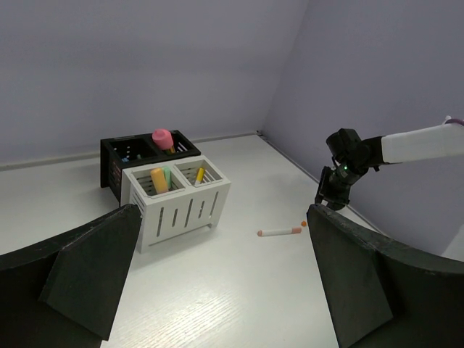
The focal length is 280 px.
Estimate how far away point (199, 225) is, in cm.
61.4
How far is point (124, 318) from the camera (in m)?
0.44
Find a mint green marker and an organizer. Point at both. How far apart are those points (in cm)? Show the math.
Mint green marker: pixel (167, 170), depth ≈ 56.4 cm
Organizer: pixel (191, 206), depth ≈ 55.6 cm
Difference across the image ≈ 8.7 cm
Depth difference = 56.4 - 55.6 = 0.8 cm
Straight-line distance = sqrt(difference across the image^2 + depth difference^2) = sqrt(8.7^2 + 0.8^2) = 8.7 cm
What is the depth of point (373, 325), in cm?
8.2
